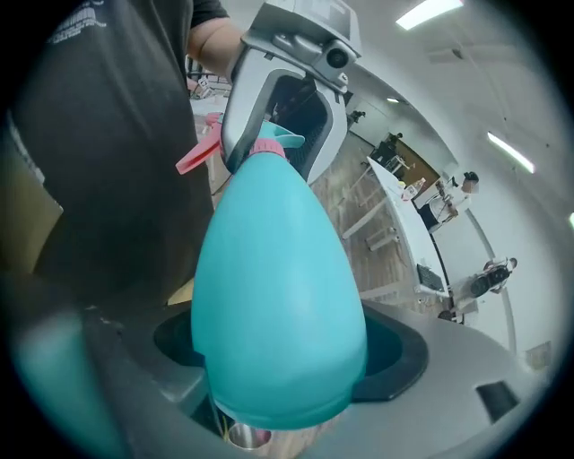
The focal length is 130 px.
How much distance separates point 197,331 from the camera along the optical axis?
95 millimetres

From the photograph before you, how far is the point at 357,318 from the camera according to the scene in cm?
9.8

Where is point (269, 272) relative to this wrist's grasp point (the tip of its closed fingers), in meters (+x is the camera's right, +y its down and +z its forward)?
(-0.004, -0.024, -0.016)

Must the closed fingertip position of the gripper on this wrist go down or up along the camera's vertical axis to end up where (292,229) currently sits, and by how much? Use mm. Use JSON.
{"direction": "up", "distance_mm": 53}

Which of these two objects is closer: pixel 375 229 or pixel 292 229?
pixel 292 229

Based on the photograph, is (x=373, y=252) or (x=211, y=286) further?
(x=373, y=252)

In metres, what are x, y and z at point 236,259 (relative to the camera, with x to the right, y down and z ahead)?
(-0.035, 0.022, 0.093)

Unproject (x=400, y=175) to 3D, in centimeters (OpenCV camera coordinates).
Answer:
(532.9, -252.0, 494.9)

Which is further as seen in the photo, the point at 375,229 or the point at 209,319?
the point at 375,229

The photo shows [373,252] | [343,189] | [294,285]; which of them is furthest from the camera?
[343,189]

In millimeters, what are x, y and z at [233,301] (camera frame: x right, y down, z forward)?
(-38, 53, 90)

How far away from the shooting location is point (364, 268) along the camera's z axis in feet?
5.861

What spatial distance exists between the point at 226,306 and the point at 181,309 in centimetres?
5.5

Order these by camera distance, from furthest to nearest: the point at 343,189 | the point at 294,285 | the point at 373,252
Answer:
1. the point at 343,189
2. the point at 373,252
3. the point at 294,285

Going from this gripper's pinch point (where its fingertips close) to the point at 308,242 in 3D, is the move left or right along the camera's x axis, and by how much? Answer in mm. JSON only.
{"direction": "right", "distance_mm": 24}

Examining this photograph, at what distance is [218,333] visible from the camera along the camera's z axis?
0.091 metres

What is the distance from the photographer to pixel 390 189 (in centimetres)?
130.7

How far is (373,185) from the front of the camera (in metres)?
3.683

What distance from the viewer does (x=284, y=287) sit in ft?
0.293

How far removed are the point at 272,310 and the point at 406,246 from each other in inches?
46.62

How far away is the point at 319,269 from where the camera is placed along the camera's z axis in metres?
0.094

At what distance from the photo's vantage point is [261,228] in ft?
0.321

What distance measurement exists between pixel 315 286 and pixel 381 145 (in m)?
5.290

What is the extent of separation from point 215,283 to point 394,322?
16.6 cm

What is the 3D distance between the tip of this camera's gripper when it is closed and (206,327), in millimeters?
70

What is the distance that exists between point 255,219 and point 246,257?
0.094ft
